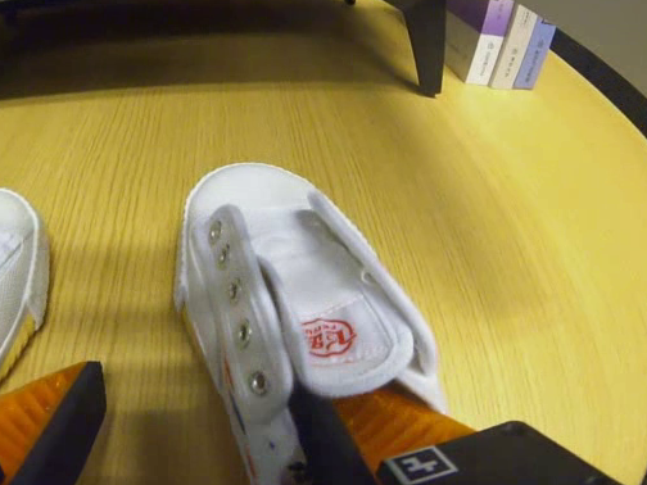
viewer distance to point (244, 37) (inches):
14.2
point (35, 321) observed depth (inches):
5.8
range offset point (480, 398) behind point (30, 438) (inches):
4.2
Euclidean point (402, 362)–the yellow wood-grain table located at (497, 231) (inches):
6.5
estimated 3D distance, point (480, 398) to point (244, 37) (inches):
15.7
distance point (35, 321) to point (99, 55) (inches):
11.9
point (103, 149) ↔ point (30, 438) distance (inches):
8.7
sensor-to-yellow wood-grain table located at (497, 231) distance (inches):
10.2
